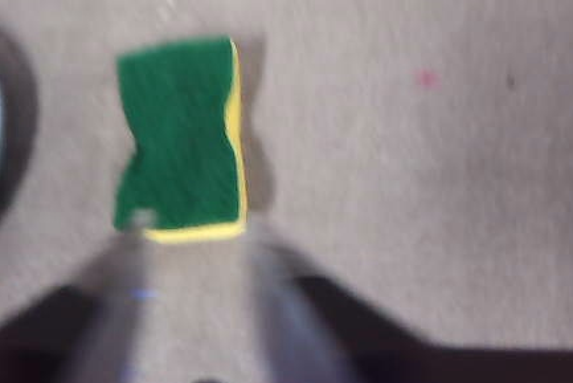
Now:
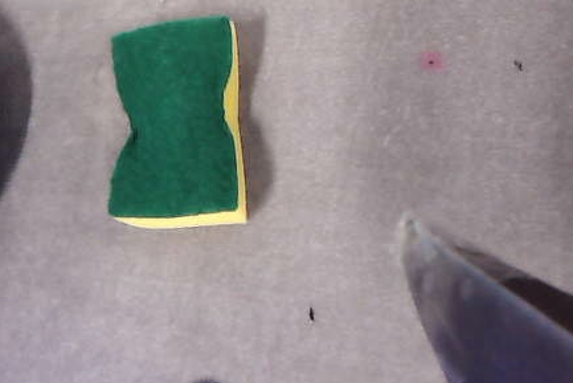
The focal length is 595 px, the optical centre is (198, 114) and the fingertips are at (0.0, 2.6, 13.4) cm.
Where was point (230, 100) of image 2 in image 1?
[232, 117]
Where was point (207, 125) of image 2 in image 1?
[209, 142]
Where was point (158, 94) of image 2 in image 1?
[161, 113]
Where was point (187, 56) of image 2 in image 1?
[190, 77]
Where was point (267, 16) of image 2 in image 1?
[268, 36]
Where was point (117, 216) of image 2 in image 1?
[121, 230]
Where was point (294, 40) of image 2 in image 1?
[294, 59]
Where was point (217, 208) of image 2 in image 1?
[219, 221]
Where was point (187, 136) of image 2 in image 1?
[189, 153]
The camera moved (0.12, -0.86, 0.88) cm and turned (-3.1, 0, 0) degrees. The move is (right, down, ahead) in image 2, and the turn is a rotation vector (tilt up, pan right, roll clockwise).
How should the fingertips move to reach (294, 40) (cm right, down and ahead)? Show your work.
In image 1: (294, 59)
Lens distortion: small
Corrected for the turn = (294, 59) rotated by (3.1, 0, 0) degrees = (295, 26)
Shift in y = 26 − 40 = -14 px
Pixels from centre = 26 − 114 = -88 px
Depth = (focal length × move down − pixels from centre × move ahead) / shift = (595 × (-0.86) − (-88) × 0.88) / (-14) = (-511.7 − (-77.44)) / (-14) = -434.26 / (-14) = 31.0 cm
Right of the camera = (x − centre x) × depth / focal length = (294 − 198) × 31.0 / 595 = 5.0 cm
Down from the camera = (y − centre y) × depth / focal length = (40 − 114) × 31.0 / 595 = -3.9 cm
Offset = (right, down, depth) − fingertips = (5.0, -3.9, 31.0) − (0.0, 2.6, 13.4) = (5.0, -6.5, 17.6) cm
Is that point where the fingertips would close? no
